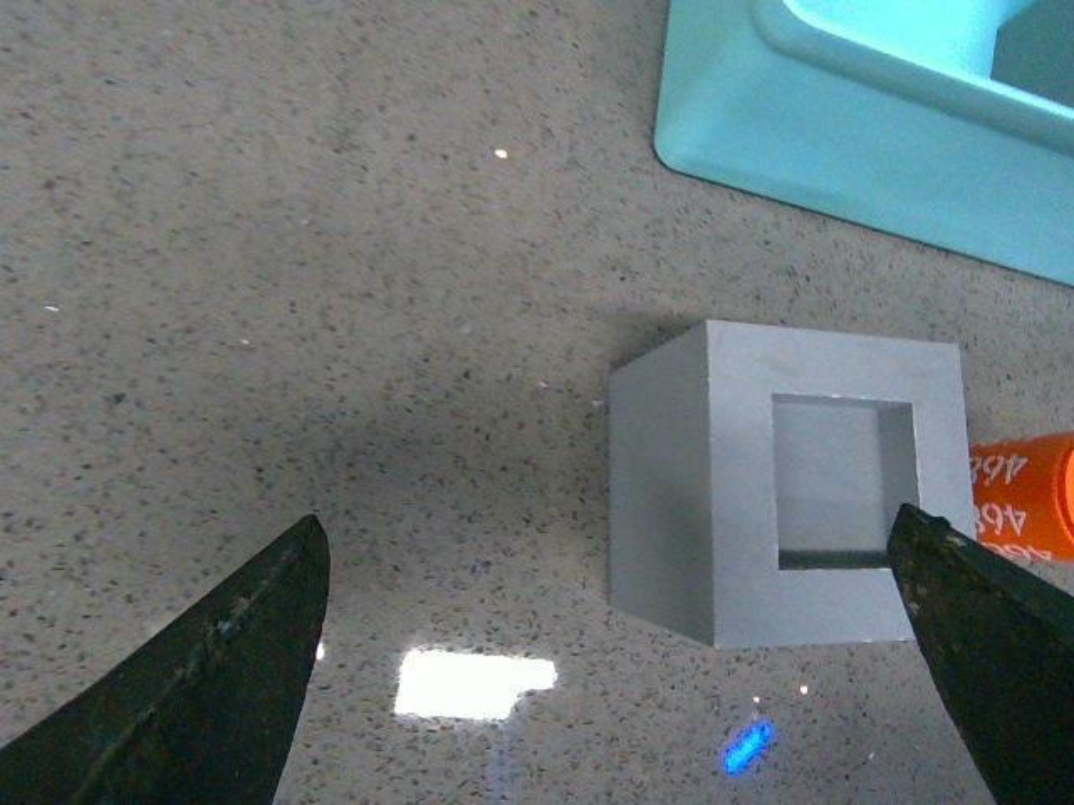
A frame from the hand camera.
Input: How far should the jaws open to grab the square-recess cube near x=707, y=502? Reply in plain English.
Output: Side to side, the width of the square-recess cube near x=707, y=502 is about 11.6 cm.
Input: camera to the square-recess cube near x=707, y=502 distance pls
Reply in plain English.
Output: The distance between the lens and the square-recess cube near x=707, y=502 is 18.3 cm.
